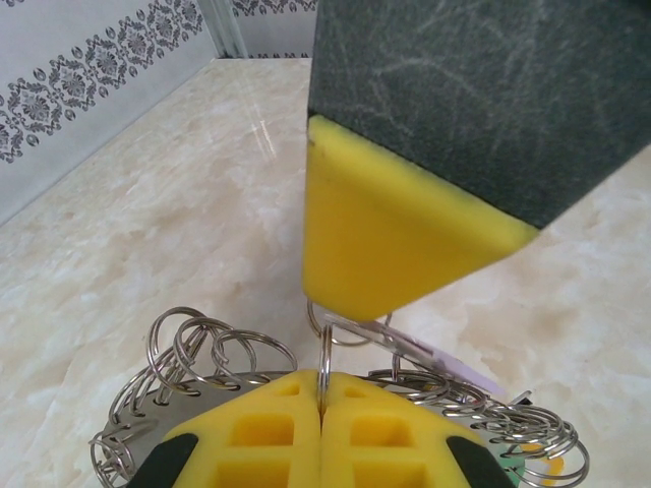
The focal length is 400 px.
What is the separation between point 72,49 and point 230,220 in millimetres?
373

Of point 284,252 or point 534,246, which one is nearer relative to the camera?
point 534,246

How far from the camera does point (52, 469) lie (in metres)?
0.24

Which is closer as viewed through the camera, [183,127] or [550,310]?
[550,310]

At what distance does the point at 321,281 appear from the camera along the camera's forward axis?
76mm

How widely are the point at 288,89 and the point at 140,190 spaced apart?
229mm

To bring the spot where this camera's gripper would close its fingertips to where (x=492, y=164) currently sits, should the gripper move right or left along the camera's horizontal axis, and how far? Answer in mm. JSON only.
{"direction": "right", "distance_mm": 22}

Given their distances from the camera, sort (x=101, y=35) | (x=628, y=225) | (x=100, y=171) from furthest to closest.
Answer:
1. (x=101, y=35)
2. (x=100, y=171)
3. (x=628, y=225)

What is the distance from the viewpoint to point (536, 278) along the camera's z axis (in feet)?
0.84

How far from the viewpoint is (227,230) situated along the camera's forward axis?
36.0cm

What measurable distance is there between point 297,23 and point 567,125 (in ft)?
2.25

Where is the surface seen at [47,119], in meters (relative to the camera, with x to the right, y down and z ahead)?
(-0.351, -0.166, 0.512)

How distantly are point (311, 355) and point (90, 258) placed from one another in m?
0.25

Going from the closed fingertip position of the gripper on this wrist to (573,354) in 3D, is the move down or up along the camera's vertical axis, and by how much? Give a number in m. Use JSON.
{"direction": "down", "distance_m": 0.025}

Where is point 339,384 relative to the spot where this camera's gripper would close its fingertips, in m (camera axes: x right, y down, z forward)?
(0.003, -0.005, -0.010)

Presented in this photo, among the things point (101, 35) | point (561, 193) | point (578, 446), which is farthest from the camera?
point (101, 35)

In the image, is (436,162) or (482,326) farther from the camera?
(482,326)

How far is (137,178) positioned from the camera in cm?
45.9

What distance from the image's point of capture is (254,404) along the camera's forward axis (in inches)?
2.95

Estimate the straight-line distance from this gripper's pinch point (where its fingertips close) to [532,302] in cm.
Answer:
20.0

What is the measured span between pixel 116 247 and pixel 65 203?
0.14m

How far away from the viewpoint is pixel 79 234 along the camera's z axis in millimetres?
409

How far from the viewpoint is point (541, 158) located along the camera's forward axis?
2.04 inches

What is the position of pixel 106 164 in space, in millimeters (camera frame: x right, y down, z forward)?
(-268, -105, 502)

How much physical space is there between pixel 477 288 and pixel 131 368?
24.4 centimetres

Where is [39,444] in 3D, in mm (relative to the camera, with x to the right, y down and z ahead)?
(-182, 128, 257)

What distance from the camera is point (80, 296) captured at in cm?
34.5
